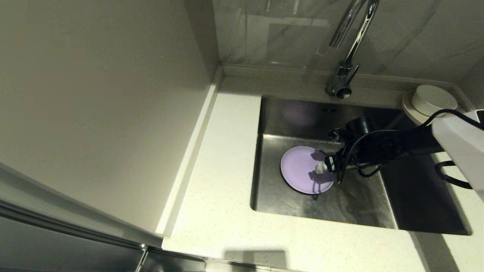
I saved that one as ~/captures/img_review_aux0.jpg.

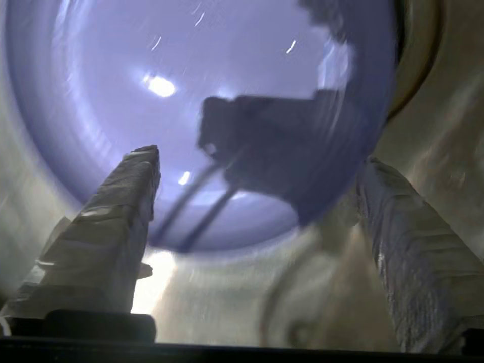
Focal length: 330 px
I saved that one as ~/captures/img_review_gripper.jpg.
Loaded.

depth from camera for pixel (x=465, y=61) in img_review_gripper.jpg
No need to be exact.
168 millimeters
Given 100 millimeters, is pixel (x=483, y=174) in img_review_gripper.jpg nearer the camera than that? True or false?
false
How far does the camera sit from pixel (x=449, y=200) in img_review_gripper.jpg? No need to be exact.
192 millimeters
